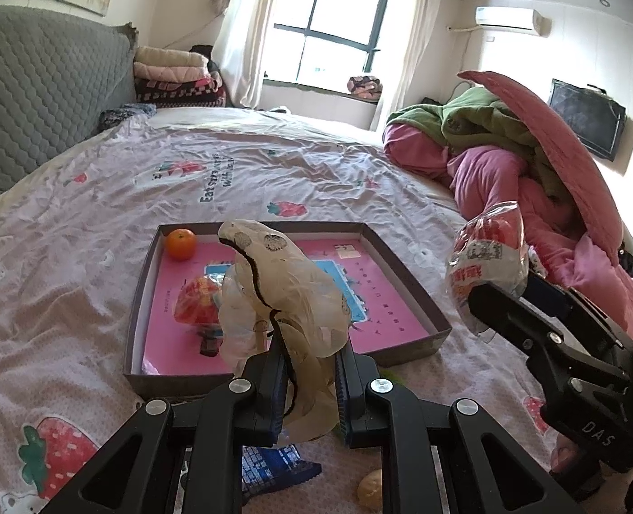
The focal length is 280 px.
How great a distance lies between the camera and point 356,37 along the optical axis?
2.728m

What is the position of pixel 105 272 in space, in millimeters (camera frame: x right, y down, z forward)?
(-249, 17, 259)

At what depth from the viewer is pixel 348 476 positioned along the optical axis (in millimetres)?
155

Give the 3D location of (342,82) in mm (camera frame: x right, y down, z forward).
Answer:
(290, -1928, 2635)

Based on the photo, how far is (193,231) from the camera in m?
0.346

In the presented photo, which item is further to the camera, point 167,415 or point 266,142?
point 266,142

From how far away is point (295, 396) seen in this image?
10.4cm

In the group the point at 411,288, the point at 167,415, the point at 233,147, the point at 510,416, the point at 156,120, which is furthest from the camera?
the point at 156,120

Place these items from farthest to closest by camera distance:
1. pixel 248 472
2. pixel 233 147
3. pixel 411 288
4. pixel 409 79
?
pixel 409 79
pixel 233 147
pixel 411 288
pixel 248 472

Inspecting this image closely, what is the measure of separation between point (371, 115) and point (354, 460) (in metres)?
3.258

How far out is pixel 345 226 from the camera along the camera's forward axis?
418 millimetres

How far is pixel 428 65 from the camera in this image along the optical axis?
2507mm

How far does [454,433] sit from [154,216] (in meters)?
0.448

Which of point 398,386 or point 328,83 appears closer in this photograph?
point 398,386

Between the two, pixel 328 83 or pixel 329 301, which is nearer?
pixel 329 301

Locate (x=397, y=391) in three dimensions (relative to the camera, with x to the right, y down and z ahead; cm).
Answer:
(2.5, 4.1, 7.6)

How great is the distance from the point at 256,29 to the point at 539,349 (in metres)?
2.816

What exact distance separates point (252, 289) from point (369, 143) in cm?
116.0

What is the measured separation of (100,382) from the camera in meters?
0.164

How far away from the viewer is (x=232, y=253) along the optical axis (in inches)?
13.85

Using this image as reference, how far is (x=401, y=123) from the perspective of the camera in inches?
38.83

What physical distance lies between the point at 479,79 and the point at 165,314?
91.6 centimetres

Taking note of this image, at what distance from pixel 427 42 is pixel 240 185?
3.190 metres
